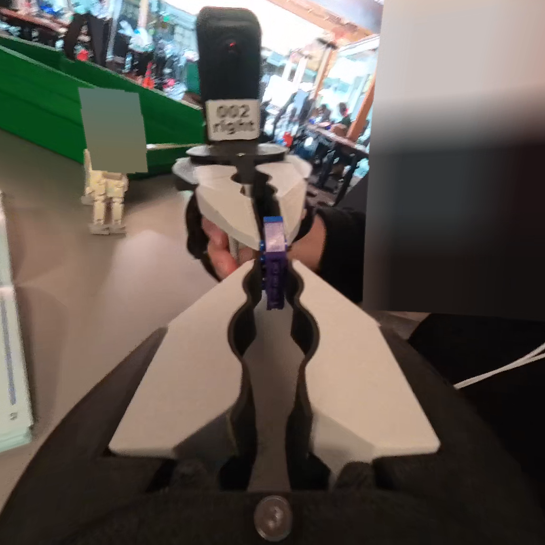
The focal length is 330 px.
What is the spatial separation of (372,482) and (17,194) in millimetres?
410

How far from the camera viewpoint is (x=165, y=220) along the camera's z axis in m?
0.40

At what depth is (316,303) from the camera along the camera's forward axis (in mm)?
104

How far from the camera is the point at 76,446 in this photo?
6.2 cm

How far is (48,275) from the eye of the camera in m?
0.25

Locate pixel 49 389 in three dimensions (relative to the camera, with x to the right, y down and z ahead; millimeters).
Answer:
(-119, 63, 171)

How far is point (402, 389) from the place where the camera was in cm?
7.4

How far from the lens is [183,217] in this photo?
1.409 feet

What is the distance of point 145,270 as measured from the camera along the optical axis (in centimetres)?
29.7

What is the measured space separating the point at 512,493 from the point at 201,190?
17.3 centimetres

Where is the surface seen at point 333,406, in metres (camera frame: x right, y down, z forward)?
(0.014, 0.030, 0.070)

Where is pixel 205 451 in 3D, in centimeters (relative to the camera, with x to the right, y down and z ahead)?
(-1.3, 3.6, 6.3)

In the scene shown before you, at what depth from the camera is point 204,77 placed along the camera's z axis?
23.6cm

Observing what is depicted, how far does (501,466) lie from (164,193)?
48.6 cm

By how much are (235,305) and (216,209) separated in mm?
78

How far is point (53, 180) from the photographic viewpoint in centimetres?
39.4
